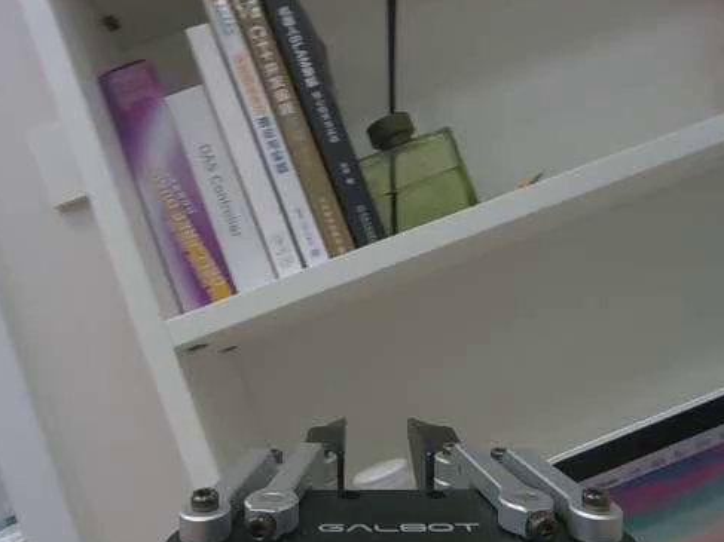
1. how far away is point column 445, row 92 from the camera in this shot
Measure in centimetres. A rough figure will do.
65 centimetres
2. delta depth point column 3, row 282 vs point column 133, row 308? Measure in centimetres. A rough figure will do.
23 centimetres
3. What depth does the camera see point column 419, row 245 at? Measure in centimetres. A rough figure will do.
38 centimetres
